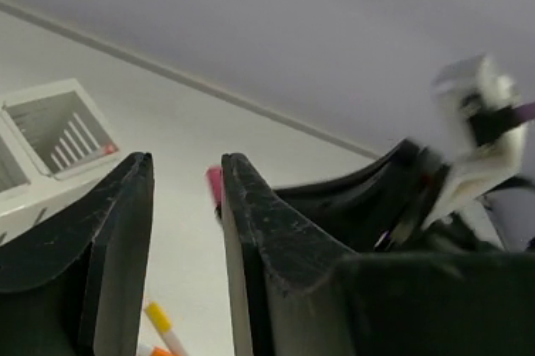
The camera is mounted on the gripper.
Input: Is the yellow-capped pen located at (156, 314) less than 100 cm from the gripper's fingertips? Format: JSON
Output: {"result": true}
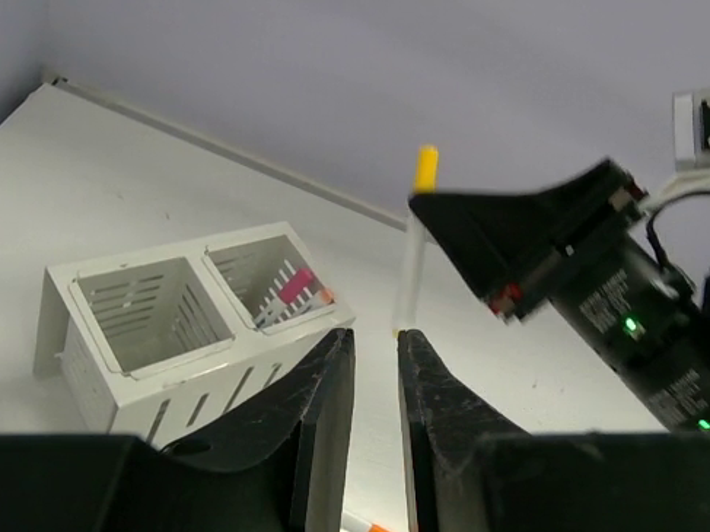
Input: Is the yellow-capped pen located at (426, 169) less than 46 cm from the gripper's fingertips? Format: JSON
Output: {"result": true}
